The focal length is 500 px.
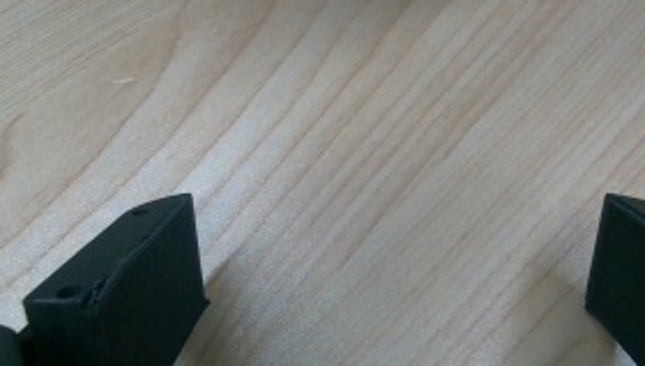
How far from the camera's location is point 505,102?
12.4 cm

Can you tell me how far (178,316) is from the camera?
8.3 cm

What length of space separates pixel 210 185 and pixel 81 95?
1.76 inches

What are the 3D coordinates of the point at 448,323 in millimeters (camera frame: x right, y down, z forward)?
(25, 28, 98)

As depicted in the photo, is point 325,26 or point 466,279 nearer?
point 466,279

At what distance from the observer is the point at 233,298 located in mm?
103

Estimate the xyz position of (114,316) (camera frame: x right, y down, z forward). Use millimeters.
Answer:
(-27, 17, 65)

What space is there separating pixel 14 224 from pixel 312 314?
7.0 centimetres

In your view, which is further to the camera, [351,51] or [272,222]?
[351,51]

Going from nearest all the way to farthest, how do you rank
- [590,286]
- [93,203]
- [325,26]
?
1. [590,286]
2. [93,203]
3. [325,26]

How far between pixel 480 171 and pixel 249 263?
56 millimetres

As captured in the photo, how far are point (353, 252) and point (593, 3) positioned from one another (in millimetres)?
101

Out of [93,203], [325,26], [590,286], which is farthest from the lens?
[325,26]

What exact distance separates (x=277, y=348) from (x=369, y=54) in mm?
79

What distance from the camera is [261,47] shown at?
5.40 inches

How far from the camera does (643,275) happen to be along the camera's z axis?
0.073 meters

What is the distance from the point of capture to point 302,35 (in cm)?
13.8

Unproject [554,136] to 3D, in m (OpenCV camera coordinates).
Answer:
(0.056, -0.011, 0.118)

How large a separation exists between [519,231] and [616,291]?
29mm

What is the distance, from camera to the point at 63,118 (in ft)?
0.424

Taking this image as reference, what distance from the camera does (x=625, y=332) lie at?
0.077 metres

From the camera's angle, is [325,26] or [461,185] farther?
[325,26]

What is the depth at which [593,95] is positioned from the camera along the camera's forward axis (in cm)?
12.4
